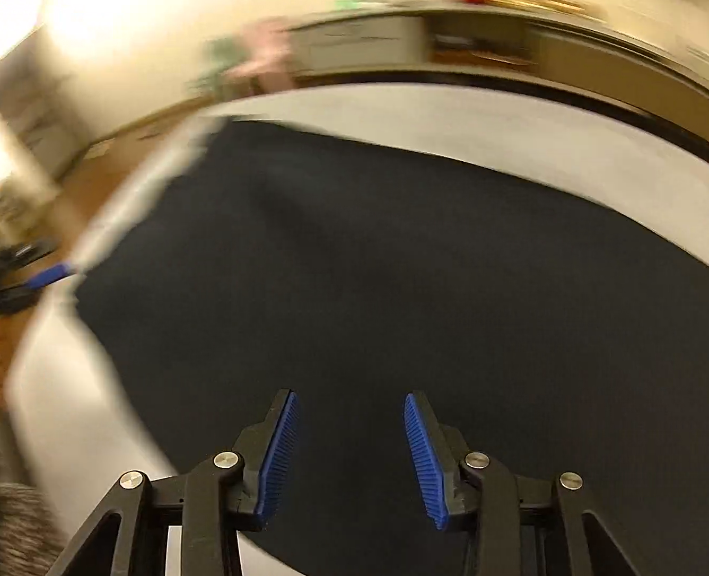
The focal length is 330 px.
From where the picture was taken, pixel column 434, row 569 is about 0.123 meters away.
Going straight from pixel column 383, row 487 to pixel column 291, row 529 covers 0.061 meters.
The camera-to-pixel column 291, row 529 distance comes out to 0.151 meters.
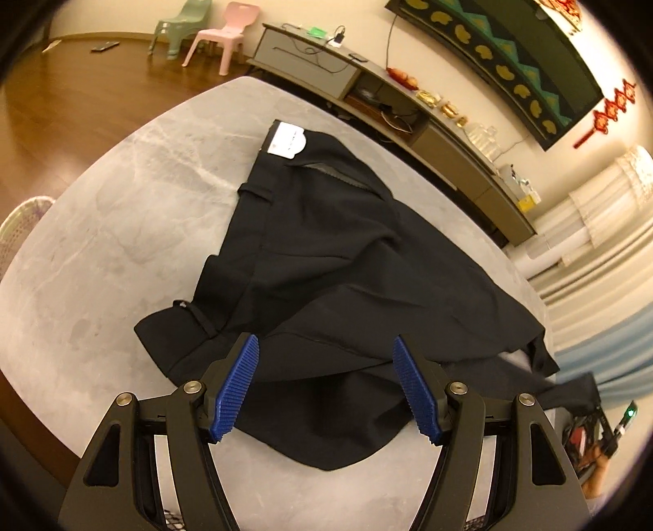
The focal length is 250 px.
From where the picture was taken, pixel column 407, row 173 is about 0.585 meters away.
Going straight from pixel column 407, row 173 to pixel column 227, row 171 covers 0.445 meters.
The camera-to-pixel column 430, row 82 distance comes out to 1.284 meters.
